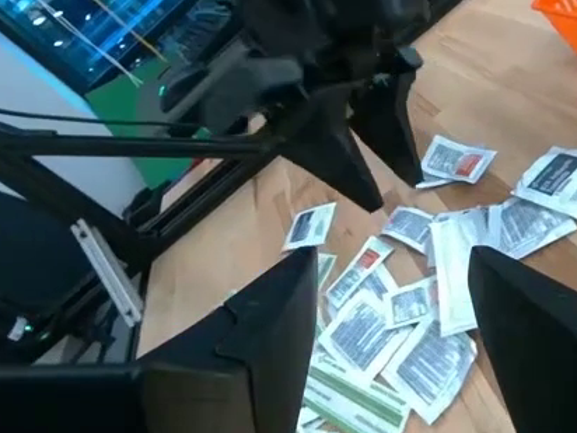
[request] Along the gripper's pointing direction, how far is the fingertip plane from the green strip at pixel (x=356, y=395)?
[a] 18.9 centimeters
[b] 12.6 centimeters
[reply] [b] 12.6 centimeters
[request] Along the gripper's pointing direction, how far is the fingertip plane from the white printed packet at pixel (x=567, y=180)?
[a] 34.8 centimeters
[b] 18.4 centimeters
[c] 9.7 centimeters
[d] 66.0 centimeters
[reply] [b] 18.4 centimeters
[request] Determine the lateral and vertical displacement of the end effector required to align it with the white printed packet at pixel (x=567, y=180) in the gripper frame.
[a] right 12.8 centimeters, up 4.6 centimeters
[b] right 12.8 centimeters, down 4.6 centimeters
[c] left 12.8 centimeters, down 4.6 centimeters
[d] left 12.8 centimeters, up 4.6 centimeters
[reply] [b] right 12.8 centimeters, down 4.6 centimeters
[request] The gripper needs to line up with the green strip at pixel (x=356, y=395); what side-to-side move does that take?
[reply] left 1.1 centimeters
